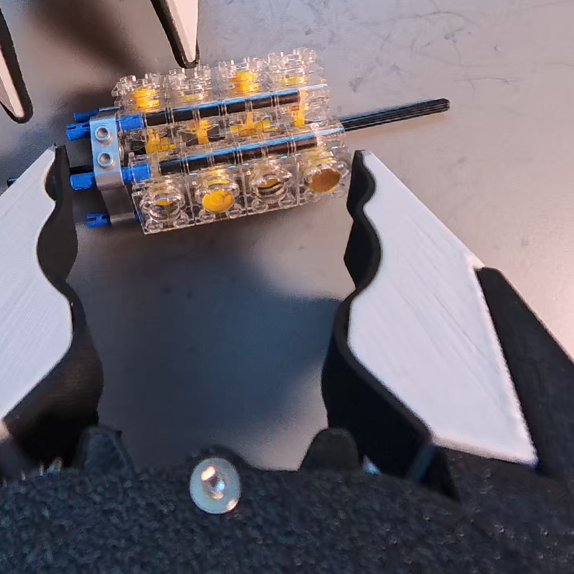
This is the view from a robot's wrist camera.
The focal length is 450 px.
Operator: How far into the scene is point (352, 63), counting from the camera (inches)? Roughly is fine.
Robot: The camera is 6in from point (352, 63).
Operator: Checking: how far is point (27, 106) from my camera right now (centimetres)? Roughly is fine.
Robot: 12cm.
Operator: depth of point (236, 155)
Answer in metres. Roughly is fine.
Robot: Its depth is about 0.13m.
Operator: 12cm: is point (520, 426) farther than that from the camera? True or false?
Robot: false
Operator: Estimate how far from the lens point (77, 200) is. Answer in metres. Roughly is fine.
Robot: Point (77, 200) sits about 0.15m away.
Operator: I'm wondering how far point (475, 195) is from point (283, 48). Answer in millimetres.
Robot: Roughly 84mm.
